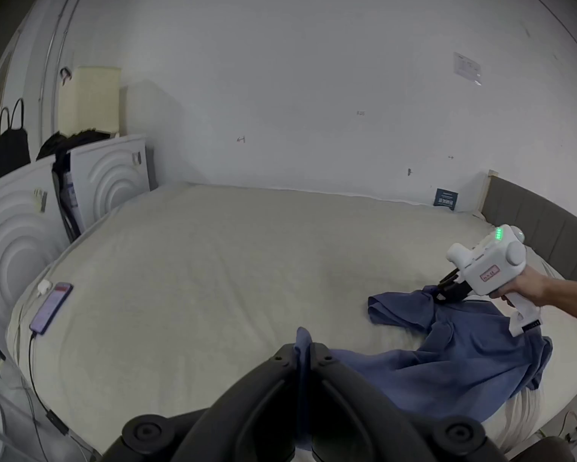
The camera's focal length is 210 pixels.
Determine the distance from the spot at [414, 225] to the spot at [260, 336]. Answer in centimetres. A rough figure will do. Leave out the unit.
76
Determine the additional camera distance of the spot at [473, 245] over the spot at [135, 367]. Answer in centimetres. A rough figure will do. Leave out the unit.
41
Distance, the spot at [135, 367] to the spot at [230, 199]? Answer in centimetres. A rough figure will do. Leave out the unit.
75
Is it the spot at [224, 358] or the spot at [238, 228] that's closer to the camera?
spot at [224, 358]
Which would the camera see as farther away: the spot at [414, 225] or the spot at [260, 336]?
spot at [414, 225]
does the camera sit more than 200cm from the spot at [230, 199]
Reply YES or NO.
NO
Checking: how far is the spot at [224, 358] from the spot at [238, 228]? Answer in centimetres. A rough figure will do. Leave out the unit.
43
